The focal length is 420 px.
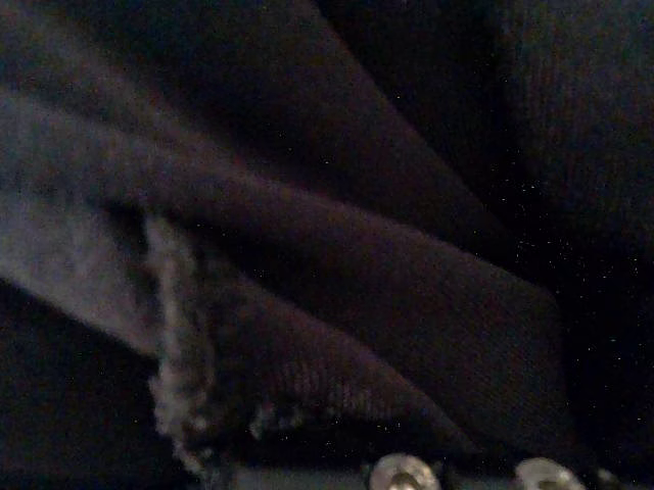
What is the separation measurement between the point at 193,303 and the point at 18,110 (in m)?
0.041

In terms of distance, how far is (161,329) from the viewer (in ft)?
0.220

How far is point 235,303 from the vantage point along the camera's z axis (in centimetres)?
6.9

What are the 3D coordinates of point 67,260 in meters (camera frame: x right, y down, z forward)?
(-0.043, 0.004, 0.067)

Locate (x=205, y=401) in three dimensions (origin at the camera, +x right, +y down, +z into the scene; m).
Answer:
(-0.020, 0.027, 0.067)

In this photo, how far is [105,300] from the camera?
67 mm

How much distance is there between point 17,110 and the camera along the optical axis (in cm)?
6.4

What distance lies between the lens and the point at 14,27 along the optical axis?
0.216ft

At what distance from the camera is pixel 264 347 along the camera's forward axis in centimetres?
6.9

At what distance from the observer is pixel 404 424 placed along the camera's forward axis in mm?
64

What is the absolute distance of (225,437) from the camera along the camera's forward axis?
0.222ft

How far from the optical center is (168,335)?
0.219 ft

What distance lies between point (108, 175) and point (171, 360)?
0.031 metres

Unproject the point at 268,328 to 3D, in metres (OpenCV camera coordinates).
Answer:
(-0.010, 0.015, 0.069)

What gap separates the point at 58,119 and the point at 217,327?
42 millimetres
